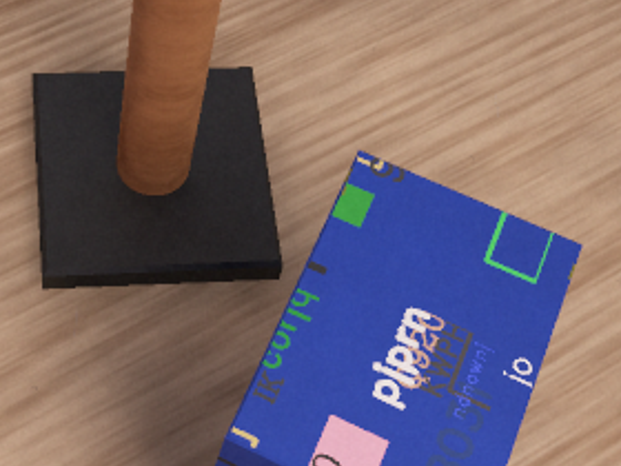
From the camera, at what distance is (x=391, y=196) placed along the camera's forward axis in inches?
15.23

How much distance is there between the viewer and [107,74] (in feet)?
1.845

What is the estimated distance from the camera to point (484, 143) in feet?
1.956

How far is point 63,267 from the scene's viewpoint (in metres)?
0.517

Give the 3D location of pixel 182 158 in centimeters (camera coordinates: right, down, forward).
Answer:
(-4.9, -2.8, 52.2)

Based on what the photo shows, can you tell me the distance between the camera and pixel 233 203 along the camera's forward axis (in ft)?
1.783

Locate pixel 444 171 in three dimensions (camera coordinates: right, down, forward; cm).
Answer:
(5.5, -2.6, 58.6)

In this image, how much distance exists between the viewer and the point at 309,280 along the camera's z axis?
0.370 metres

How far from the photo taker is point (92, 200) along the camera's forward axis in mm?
533

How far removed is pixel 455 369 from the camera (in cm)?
36.5

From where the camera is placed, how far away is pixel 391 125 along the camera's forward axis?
0.593 metres
